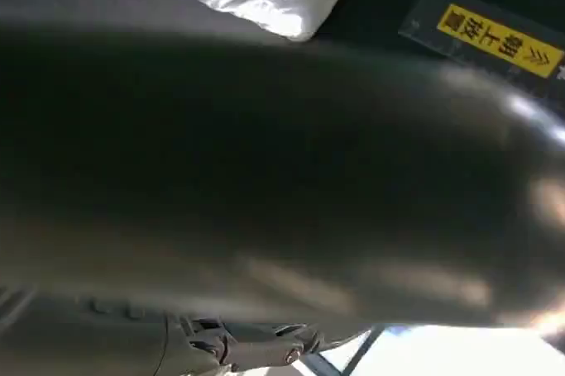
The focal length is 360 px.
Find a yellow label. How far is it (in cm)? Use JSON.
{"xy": [509, 45], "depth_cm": 28.1}
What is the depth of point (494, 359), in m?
2.556
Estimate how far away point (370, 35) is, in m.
0.330
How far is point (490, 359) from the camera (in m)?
2.567
